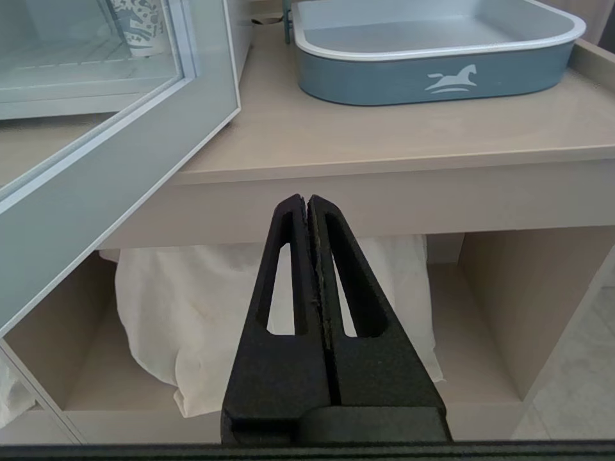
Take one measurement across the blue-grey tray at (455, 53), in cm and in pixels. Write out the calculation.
True size ≈ 31.5 cm
Edge pixels: (295, 53), (571, 53)
Apparent size = 571 - 295 = 276 px
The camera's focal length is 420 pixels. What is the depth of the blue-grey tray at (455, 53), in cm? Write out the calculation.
Depth = focal length · true size / apparent size = 420 · 31.5 / 276 = 47.9 cm
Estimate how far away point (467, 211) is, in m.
0.44
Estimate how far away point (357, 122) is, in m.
0.47
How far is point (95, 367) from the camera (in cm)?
81.4
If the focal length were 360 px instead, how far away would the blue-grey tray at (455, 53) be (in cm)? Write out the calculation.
Depth = focal length · true size / apparent size = 360 · 31.5 / 276 = 41.1 cm
